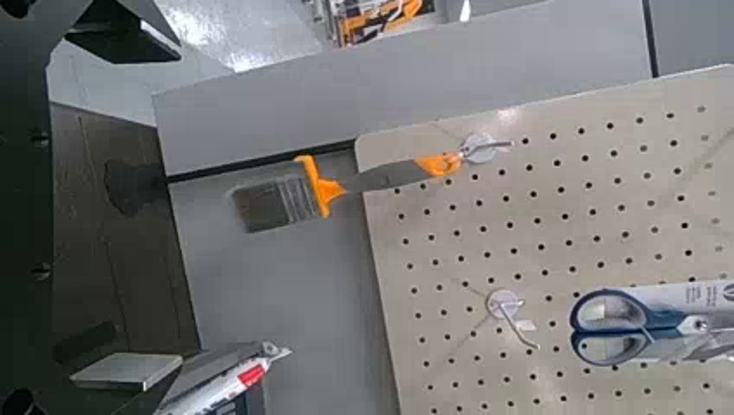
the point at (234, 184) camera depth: 476 millimeters.
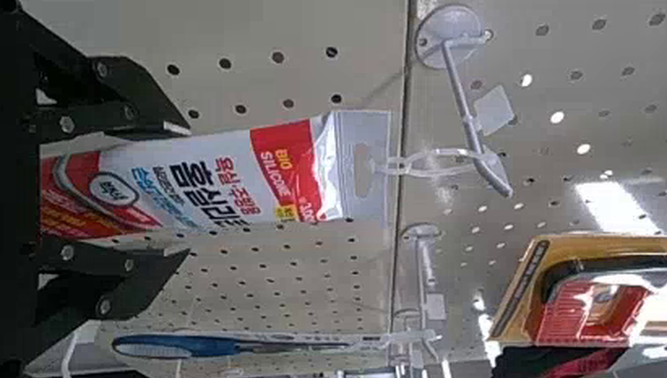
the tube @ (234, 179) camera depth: 116 millimeters.
